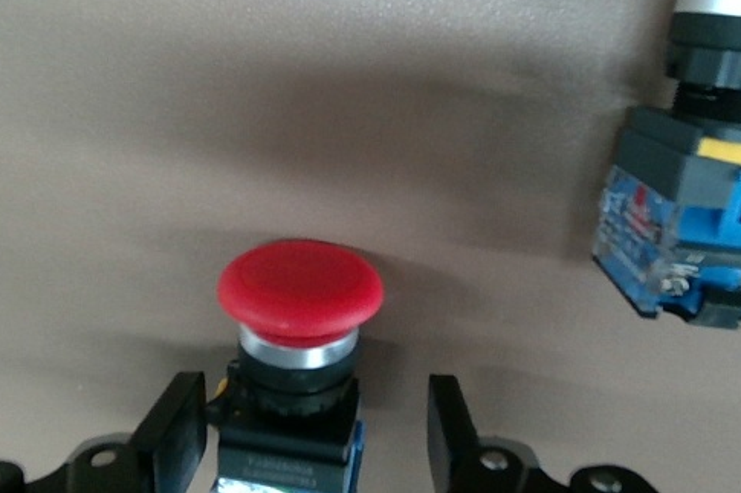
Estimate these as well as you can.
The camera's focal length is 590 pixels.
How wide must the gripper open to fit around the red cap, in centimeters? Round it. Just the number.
4
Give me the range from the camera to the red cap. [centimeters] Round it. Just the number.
13
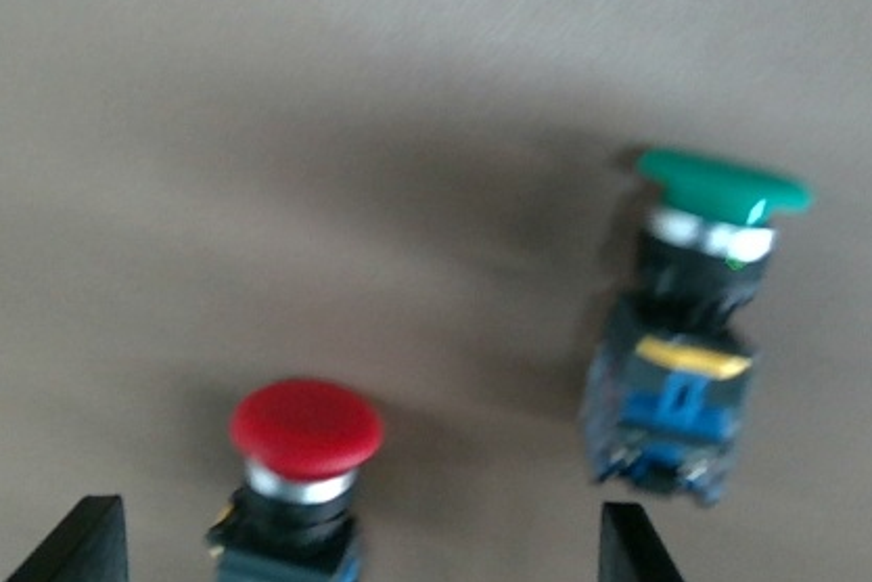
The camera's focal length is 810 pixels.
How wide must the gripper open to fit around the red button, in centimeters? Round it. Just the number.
4
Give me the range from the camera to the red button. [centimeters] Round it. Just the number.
21
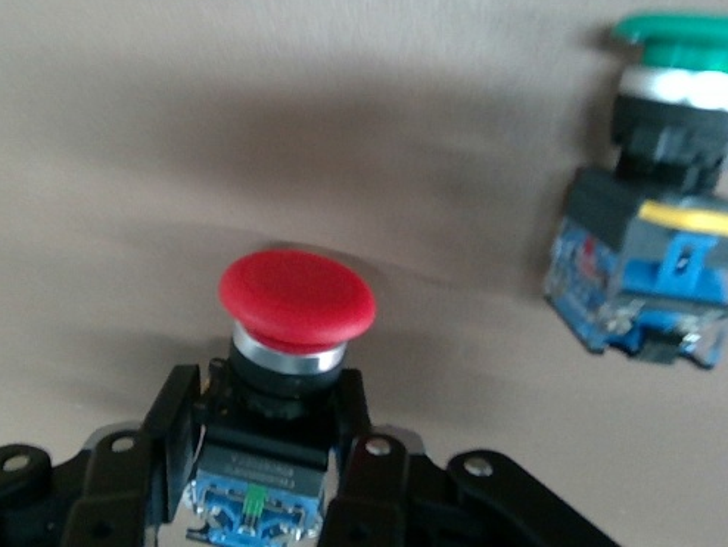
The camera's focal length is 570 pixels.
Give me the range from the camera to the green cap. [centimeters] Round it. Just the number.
12
